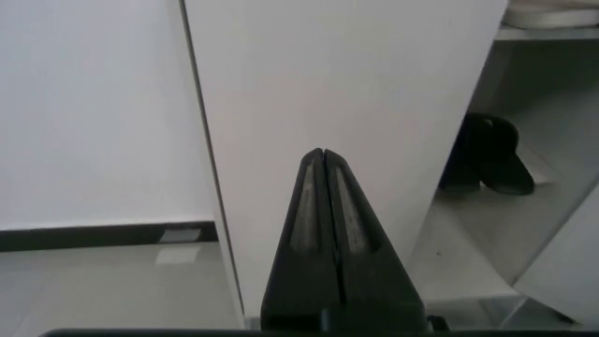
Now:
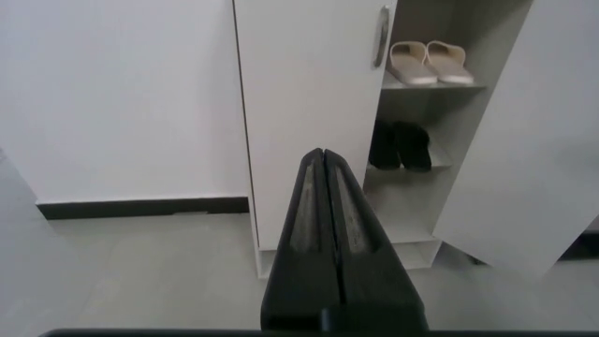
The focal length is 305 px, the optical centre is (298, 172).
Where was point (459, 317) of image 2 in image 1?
out of view
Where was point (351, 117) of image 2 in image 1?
[427, 103]
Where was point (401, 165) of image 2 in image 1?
[480, 183]
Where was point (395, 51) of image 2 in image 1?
out of view
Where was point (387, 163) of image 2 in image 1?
[458, 181]
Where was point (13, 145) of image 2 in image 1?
out of view
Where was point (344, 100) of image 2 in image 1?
[420, 68]
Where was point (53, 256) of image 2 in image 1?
out of view
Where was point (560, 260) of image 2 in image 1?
out of view
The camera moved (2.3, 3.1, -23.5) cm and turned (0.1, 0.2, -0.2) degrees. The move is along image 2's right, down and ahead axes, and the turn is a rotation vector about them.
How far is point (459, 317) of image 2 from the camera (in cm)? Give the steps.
Match in image 1: out of view, so can't triangulate
Depth ≈ 67.2 cm
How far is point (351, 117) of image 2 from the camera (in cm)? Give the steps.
Match in image 1: (427, 103)
Lens distortion: small
Corrected for the turn = (427, 103) rotated by (-0.1, -0.2, 0.2) degrees = (426, 104)
Disparity in x = 426 - 351 = 75 px
Pixels from centre = 426 - 298 = 128 px
Depth = (focal length · move right - pixels from centre · move ahead) / disparity = (305 · 2.3 - 128 · (-23.5)) / 75 = (701.5 - (-3008)) / 75 = 3709.5 / 75 = 49.5 cm
